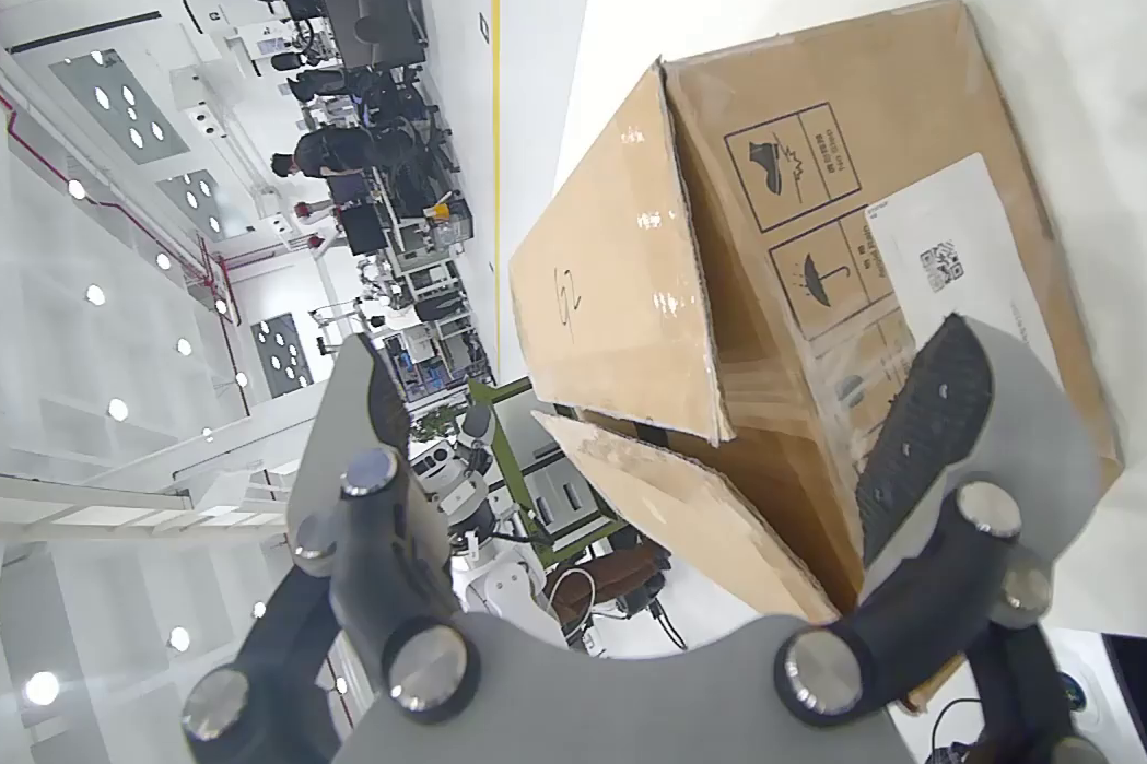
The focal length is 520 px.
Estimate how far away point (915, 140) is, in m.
0.184
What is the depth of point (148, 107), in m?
4.703
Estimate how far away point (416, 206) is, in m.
4.601
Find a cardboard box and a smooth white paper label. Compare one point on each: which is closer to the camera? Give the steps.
Cardboard box: pixel (738, 272), depth ≈ 15.8 cm
Smooth white paper label: pixel (943, 236), depth ≈ 18.6 cm
Depths: 15.8 < 18.6
Closer to the camera: cardboard box
